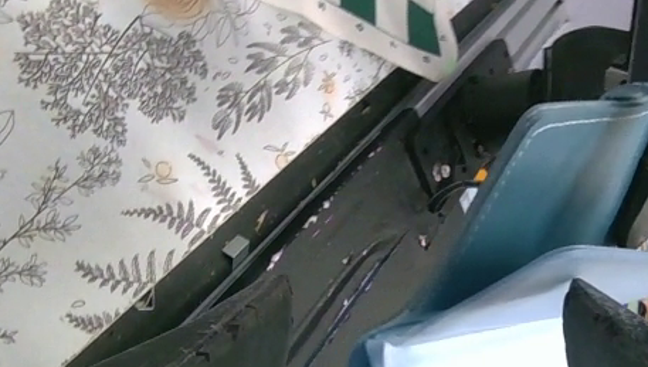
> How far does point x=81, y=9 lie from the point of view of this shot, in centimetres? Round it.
about 27 cm
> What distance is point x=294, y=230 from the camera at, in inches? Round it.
about 14 in
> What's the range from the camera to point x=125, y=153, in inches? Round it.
about 11 in
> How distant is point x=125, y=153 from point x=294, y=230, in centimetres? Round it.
about 10 cm
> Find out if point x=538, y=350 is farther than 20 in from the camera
nope
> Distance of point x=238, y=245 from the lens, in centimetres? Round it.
about 32 cm
